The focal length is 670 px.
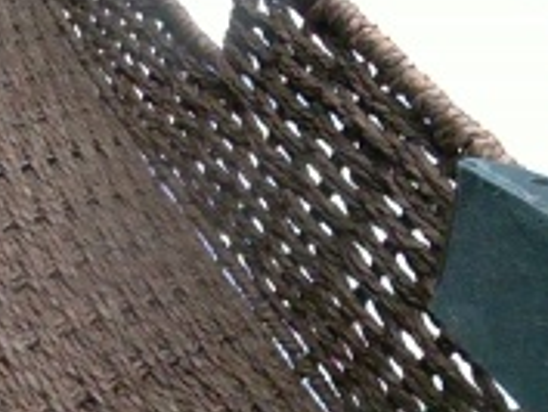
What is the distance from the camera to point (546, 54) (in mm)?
436

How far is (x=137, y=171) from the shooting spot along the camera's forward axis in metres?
0.282

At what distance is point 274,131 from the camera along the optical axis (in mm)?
218

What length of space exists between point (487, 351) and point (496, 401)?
80mm

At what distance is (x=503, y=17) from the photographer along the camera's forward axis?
453mm

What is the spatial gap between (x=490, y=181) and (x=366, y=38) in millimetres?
85

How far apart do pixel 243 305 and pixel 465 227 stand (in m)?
0.156

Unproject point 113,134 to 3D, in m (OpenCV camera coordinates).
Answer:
(-0.071, -0.032, 0.293)

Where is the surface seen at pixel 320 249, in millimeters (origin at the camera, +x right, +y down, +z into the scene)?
(14, 14, 214)

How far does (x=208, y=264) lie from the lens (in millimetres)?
261

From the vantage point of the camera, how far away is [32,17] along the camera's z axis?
13.03 inches

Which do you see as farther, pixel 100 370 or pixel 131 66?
pixel 131 66

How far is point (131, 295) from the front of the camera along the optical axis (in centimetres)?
24.3

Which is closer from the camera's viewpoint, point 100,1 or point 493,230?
point 493,230

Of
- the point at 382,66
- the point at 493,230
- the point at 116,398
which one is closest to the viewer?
the point at 493,230

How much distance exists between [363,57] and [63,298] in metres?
0.133

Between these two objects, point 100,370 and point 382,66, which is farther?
point 100,370

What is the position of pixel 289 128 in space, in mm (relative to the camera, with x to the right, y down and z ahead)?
(4, -23, 212)

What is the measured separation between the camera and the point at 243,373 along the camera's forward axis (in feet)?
0.770

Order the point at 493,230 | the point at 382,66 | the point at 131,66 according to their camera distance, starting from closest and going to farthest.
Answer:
the point at 493,230, the point at 382,66, the point at 131,66

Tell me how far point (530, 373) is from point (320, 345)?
141 millimetres

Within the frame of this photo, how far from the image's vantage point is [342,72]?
0.614ft

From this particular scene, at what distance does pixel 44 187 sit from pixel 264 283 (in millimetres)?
98
